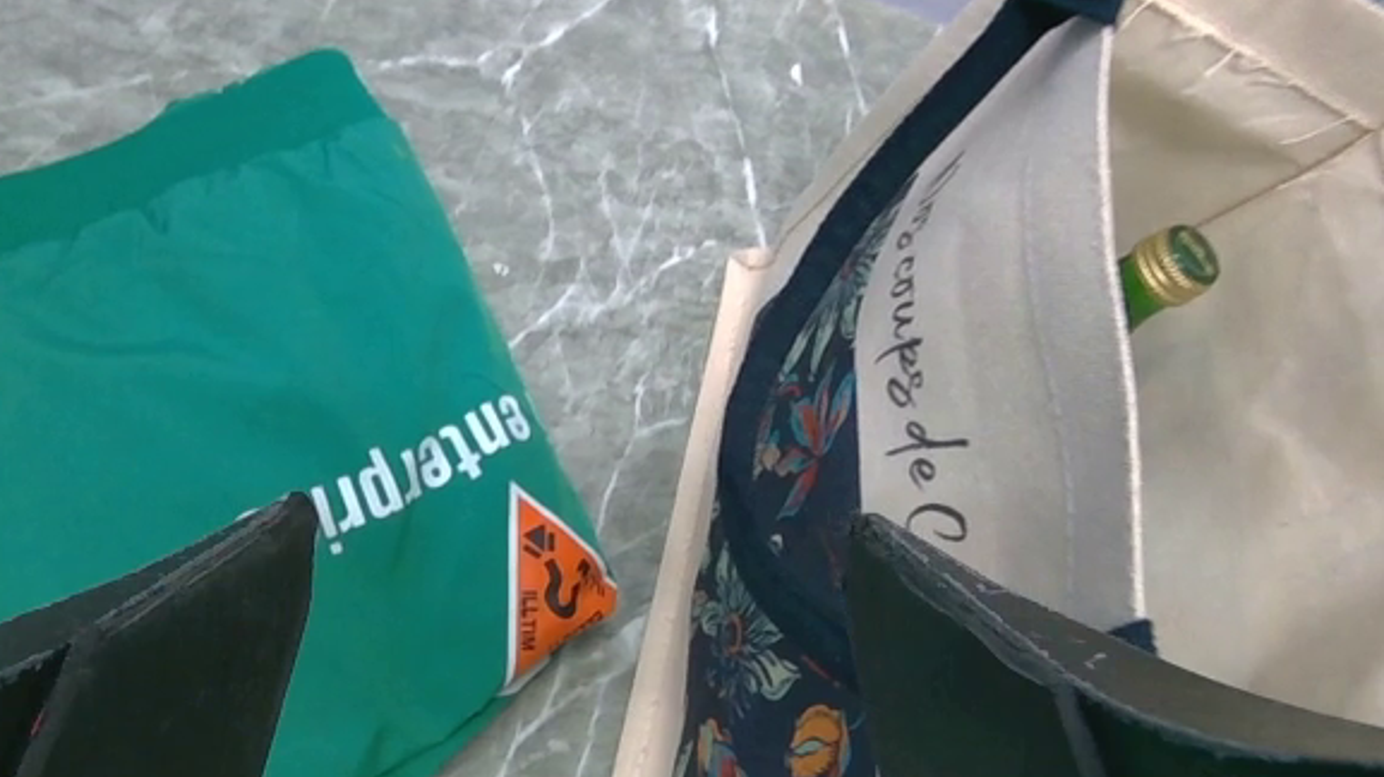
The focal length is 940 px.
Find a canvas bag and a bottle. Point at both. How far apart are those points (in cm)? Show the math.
Canvas bag: pixel (1121, 471), depth ≈ 18.4 cm
Bottle: pixel (1174, 267), depth ≈ 33.5 cm
Offset across the image ≈ 12.1 cm
Depth offset = 33.5 - 18.4 = 15.1 cm
Total distance = √(offset across the image² + depth offset²) = √(12.1² + 15.1²) = 19.3 cm
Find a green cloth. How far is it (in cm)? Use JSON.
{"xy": [171, 327], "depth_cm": 32.6}
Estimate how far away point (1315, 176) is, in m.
0.334
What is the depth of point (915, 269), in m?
0.272
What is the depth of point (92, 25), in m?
0.413
